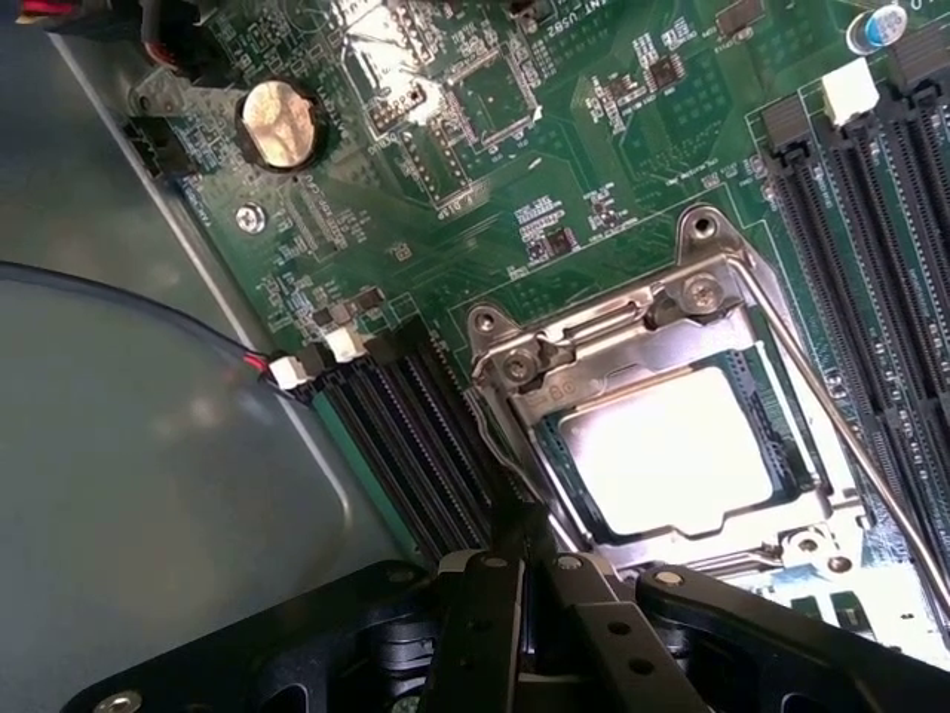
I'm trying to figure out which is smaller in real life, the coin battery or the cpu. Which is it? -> the coin battery
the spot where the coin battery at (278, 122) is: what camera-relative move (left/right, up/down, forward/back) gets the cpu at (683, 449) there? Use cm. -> left: 9.9 cm, up: 8.0 cm, forward: 0.0 cm
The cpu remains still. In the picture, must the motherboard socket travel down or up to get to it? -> down
